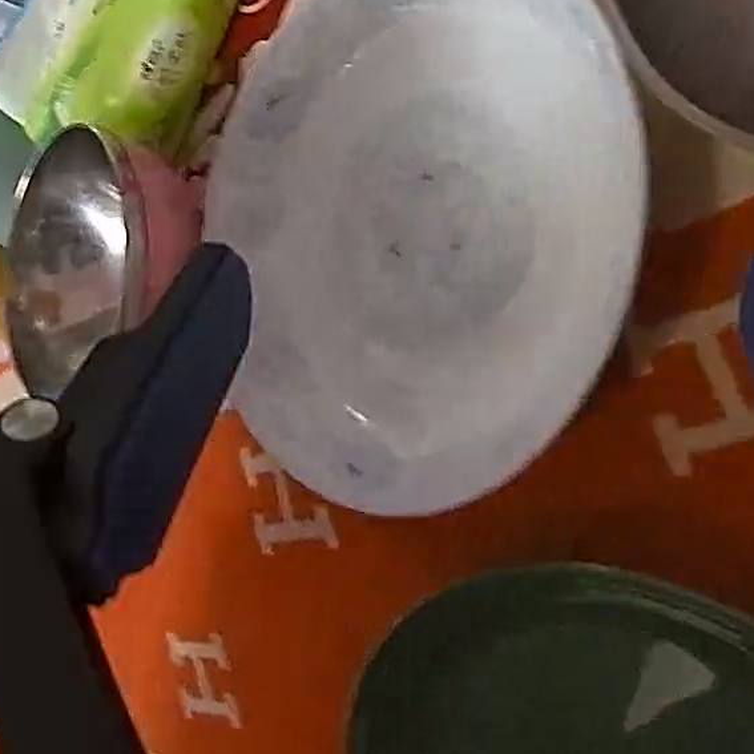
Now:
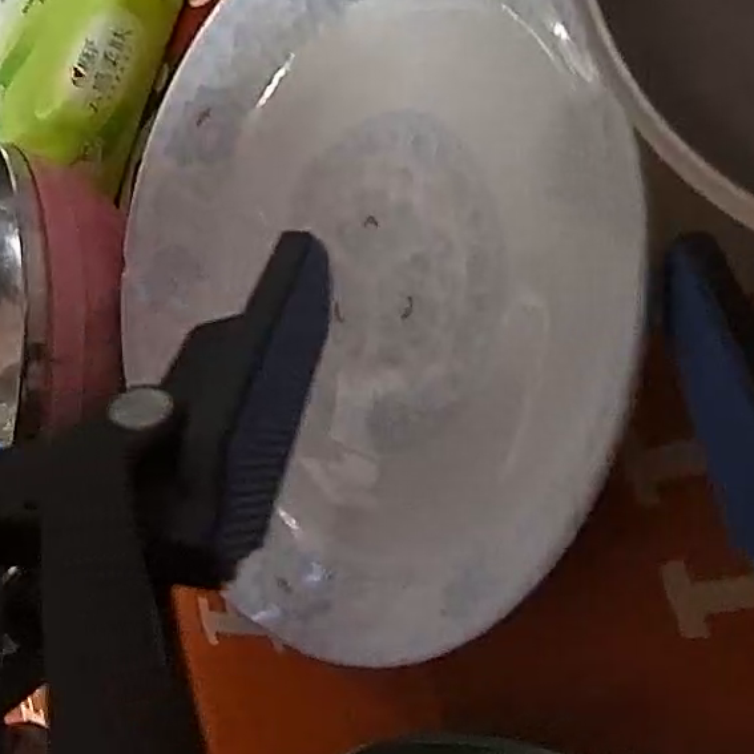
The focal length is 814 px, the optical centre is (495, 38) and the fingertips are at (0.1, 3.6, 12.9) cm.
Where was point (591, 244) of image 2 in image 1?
[606, 185]
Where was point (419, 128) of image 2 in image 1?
[464, 105]
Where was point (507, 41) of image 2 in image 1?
[538, 40]
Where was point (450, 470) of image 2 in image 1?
[487, 360]
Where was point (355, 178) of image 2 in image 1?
[409, 145]
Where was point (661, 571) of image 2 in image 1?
[653, 421]
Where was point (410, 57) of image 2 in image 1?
[457, 52]
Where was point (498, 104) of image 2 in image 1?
[530, 86]
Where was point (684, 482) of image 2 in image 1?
[671, 350]
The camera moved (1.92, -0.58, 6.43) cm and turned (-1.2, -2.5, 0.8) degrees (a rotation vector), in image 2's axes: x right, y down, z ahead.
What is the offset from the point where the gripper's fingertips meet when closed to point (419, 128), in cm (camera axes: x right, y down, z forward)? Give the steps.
Same point in image 1: (464, 105)
Lens distortion: small
Without the rotation = (464, 105) rotated by (1.2, 2.5, -0.8) degrees = (500, 88)
Parallax in x = 500 - 419 = 81 px
Pixels from centre = 500 - 495 = 5 px
Depth = (focal length * move right - pixels from centre * move ahead) / parallax = (814 * 1.92 - 5 * 6.43) / 81 = (1562.88 - 32.15) / 81 = 1530.73 / 81 = 18.9 cm
Right of the camera = (x - centre x) * depth / focal length = (419 - 495) * 18.9 / 814 = -1.8 cm
Down from the camera = (y - centre y) * depth / focal length = (128 - 38) * 18.9 / 814 = 2.1 cm
Offset = (right, down, depth) - fingertips = (-1.8, 2.1, 18.9) - (0.1, 3.6, 12.9) = (-1.9, -1.5, 6.0) cm
Would the fingertips close on that exact spot? no
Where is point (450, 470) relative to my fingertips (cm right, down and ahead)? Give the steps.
Same point in image 1: (487, 360)
Lens distortion: too large to triangulate
Depth by eye: about 15.5 cm
Right of the camera: about -1.0 cm
Down from the camera: about 9.1 cm
Offset = (right, down, depth) - fingertips = (-1.0, 9.1, 15.5) - (0.1, 3.6, 12.9) = (-1.1, 5.5, 2.6) cm
Would the fingertips close on that exact spot? no
